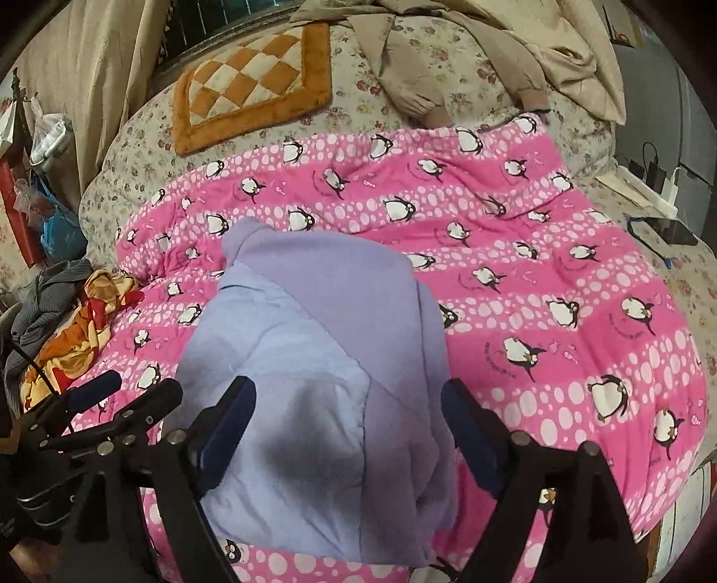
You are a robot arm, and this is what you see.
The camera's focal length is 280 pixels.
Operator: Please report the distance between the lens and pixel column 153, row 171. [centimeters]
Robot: Close to 53.6 centimeters.
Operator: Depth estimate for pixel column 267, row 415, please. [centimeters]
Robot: I'd estimate 15.4 centimeters.
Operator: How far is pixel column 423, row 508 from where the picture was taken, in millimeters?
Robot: Looks like 132 millimeters.
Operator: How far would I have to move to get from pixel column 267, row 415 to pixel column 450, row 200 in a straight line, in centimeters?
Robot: Straight line: 45.3 centimeters.
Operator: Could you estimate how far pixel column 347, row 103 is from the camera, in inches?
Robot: 17.4 inches from the camera.
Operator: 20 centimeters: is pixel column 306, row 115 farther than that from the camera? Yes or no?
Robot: yes
